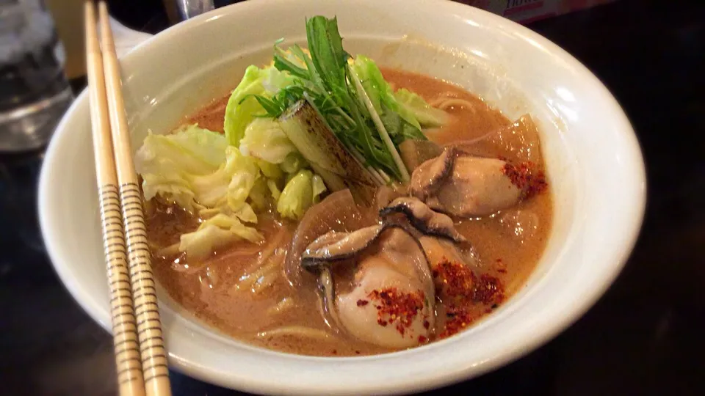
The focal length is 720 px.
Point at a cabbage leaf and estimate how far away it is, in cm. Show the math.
Position in the image: (248, 101)
Opposite edges: (225, 138), (274, 67)
Size in pixels = √((274 − 225)² + (138 − 67)²) = 86 px
True size ≈ 3.6 cm
Distance = focal length × true size / size in pixels = 720 × 3.6 / 86 = 30.1 cm
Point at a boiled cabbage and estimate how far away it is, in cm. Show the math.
Position in the image: (216, 236)
Opposite edges: (178, 246), (253, 228)
Size in pixels = √((253 − 178)² + (246 − 228)²) = 77 px
True size ≈ 2.9 cm
Distance = focal length × true size / size in pixels = 720 × 2.9 / 77 = 27.1 cm
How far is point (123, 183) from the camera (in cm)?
23.7
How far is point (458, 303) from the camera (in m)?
0.253
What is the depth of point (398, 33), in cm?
35.4
